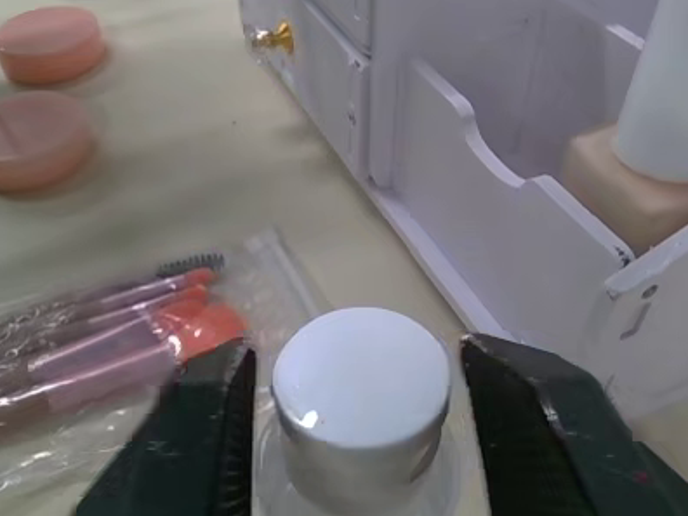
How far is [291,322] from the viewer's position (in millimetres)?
233

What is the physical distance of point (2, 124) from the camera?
30.5cm

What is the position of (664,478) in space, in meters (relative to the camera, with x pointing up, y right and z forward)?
(-0.021, 0.030, 0.065)

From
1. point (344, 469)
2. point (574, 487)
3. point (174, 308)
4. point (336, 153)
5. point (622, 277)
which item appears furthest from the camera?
point (336, 153)

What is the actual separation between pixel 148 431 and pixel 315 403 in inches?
1.07

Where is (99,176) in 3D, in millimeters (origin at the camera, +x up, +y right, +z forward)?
(35, -106, 294)

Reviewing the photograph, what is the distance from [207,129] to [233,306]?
11.5 cm

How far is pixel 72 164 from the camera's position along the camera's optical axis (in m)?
0.296

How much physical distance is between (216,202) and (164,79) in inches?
4.24

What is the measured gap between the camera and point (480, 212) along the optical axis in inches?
8.01

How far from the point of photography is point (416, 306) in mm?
241

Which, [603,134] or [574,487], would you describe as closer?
[574,487]

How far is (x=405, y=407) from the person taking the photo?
3.59 inches

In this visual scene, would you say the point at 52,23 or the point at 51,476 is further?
the point at 52,23

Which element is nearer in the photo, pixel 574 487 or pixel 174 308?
pixel 574 487

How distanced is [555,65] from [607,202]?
0.091m

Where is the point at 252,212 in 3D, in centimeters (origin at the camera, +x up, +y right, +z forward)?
(1.8, -3.6, 27.6)

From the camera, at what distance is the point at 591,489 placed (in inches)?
2.45

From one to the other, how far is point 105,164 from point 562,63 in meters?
0.191

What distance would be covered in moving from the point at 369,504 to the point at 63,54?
32.8 cm

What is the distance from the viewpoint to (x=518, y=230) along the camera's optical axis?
188mm

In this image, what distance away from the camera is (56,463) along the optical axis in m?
0.192

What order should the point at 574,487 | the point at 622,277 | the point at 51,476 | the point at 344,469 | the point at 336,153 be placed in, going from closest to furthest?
the point at 574,487 → the point at 344,469 → the point at 622,277 → the point at 51,476 → the point at 336,153
